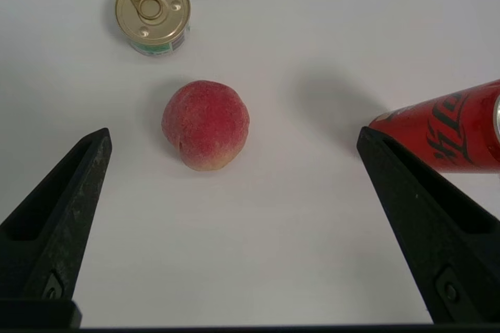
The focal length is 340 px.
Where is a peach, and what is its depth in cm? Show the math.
Position in the image: (205, 116)
Edge pixels: (181, 87), (232, 159)
Apparent size = √((232 - 181)² + (159 - 87)²) = 88 px
True size ≈ 6.8 cm
Depth = focal length × true size / apparent size = 340 × 6.8 / 88 = 26.3 cm
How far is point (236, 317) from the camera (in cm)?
30.4
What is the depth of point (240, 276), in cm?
30.8
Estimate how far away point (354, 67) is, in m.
0.33
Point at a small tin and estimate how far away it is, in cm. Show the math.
Position in the image: (152, 1)
Edge pixels: (115, 14), (189, 14)
Apparent size = 189 - 115 = 74 px
True size ≈ 6.5 cm
Depth = focal length × true size / apparent size = 340 × 6.5 / 74 = 29.9 cm
